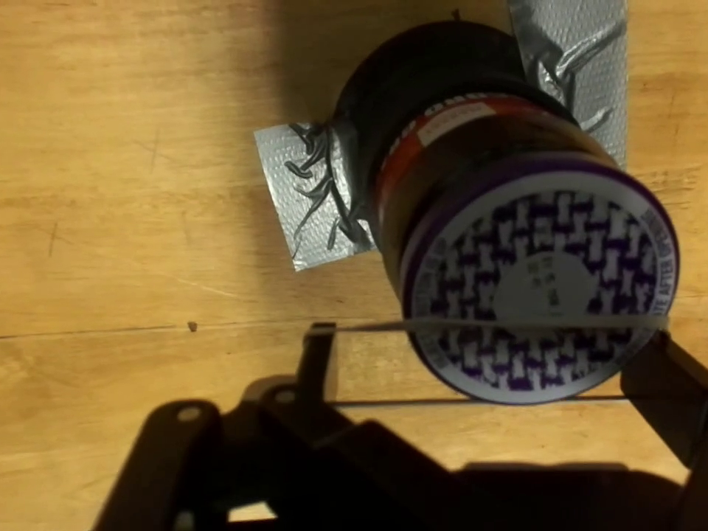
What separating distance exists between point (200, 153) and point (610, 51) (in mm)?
182

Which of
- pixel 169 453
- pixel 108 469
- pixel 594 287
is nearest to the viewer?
pixel 169 453

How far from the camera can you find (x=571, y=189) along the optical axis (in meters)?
0.12

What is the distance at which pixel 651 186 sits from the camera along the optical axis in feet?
0.83

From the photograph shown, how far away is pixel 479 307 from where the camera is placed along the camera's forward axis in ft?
0.42

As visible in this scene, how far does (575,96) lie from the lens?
0.762 feet

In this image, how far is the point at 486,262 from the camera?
123mm

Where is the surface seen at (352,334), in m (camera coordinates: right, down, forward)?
(-0.001, 0.037, 0.288)

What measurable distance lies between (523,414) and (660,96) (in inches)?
7.39

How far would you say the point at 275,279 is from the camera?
0.27 m

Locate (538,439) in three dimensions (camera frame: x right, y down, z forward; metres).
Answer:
(0.113, 0.107, 0.327)

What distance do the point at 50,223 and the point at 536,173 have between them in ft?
0.75

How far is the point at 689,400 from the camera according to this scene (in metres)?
0.12

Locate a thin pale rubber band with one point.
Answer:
(377, 326)

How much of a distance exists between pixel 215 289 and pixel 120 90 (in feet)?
0.33

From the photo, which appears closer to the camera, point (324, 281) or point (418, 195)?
point (418, 195)

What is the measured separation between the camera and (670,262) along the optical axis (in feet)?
0.40

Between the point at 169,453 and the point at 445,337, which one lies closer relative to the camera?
the point at 169,453
